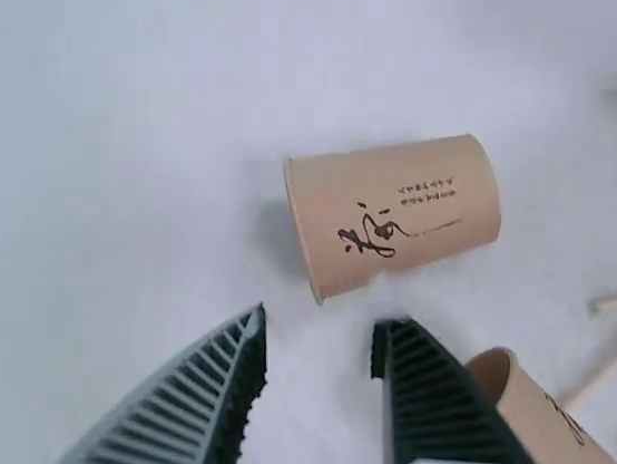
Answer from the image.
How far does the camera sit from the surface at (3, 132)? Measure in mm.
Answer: ~282 mm
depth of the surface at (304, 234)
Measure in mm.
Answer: ~188 mm
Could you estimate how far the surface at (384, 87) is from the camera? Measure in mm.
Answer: ~264 mm
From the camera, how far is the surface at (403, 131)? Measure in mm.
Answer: ~260 mm
